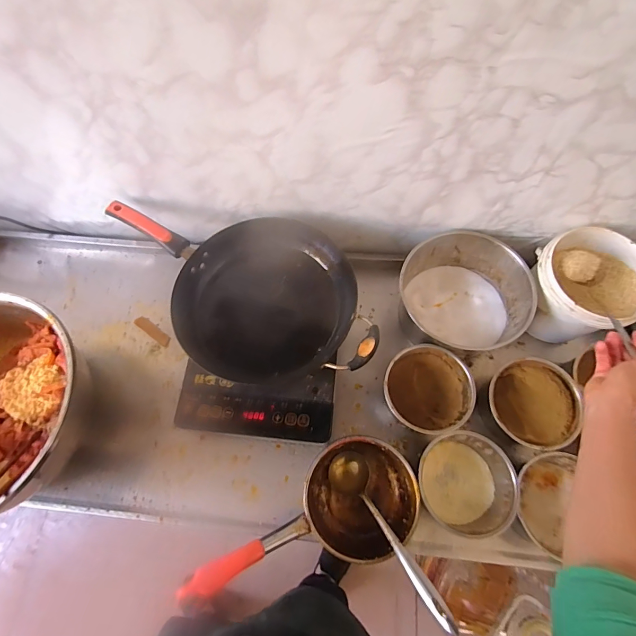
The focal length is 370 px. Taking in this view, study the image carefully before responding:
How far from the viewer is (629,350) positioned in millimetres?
509

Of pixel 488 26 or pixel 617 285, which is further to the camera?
pixel 617 285

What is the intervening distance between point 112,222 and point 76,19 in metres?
0.464

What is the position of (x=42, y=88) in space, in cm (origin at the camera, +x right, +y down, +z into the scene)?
(-37.8, -31.5, 50.5)

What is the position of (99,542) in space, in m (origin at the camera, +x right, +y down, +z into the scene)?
(-0.682, 0.701, 1.186)

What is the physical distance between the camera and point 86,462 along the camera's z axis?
28.26 inches

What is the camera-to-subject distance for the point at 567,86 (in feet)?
1.427

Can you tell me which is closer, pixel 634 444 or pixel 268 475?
pixel 634 444

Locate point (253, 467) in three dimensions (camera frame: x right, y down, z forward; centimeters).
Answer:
(-11.7, 26.8, 68.2)

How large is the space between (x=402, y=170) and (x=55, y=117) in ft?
1.756

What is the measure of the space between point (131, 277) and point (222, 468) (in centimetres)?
47.5

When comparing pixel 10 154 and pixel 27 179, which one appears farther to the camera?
pixel 27 179

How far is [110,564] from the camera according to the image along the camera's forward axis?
1.158 metres

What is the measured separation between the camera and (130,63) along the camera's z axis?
1.487ft

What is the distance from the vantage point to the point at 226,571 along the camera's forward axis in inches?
18.97

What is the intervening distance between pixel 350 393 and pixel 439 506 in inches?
9.55

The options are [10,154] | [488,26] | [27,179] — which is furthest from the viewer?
[27,179]

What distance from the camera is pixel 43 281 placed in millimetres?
863

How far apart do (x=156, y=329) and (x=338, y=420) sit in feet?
1.424

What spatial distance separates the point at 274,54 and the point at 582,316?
2.003 ft

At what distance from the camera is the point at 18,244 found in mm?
900

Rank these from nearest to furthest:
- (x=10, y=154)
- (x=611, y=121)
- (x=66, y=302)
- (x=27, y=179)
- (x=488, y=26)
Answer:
(x=488, y=26)
(x=611, y=121)
(x=10, y=154)
(x=27, y=179)
(x=66, y=302)

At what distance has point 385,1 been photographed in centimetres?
37.0
